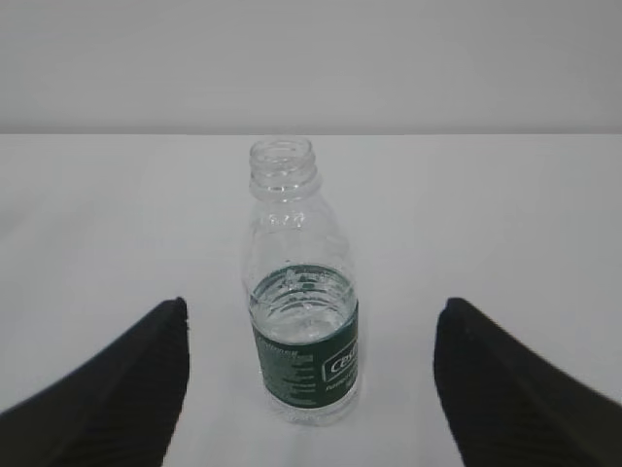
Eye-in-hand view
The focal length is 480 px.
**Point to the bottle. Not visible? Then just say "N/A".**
(302, 293)

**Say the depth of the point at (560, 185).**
Approx. 0.463 m

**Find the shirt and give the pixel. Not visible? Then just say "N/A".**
N/A

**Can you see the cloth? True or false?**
False

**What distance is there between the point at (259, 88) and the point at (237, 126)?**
Approx. 0.064 m

